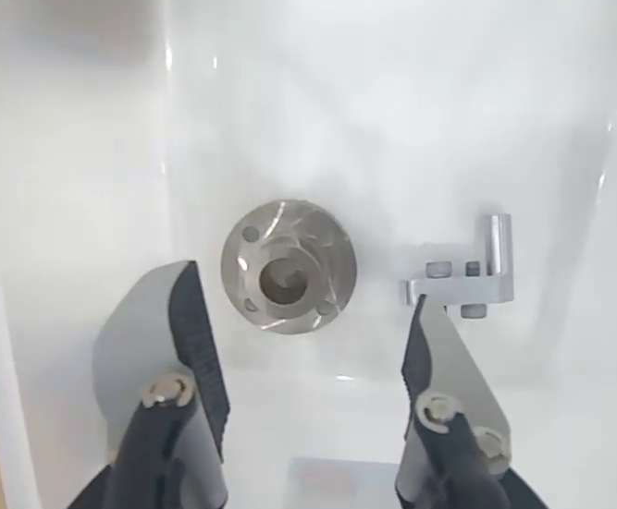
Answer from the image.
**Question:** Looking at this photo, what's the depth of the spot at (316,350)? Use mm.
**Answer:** Around 195 millimetres.

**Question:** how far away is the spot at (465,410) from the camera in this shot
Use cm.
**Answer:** The camera is 9 centimetres from the spot at (465,410).

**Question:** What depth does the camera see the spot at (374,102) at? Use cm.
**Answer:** About 17 centimetres.

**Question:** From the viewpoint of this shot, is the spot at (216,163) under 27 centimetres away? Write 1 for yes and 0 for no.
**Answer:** 1

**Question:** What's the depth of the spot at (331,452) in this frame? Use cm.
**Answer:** Around 21 centimetres.

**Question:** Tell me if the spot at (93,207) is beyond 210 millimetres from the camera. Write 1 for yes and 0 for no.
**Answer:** 0

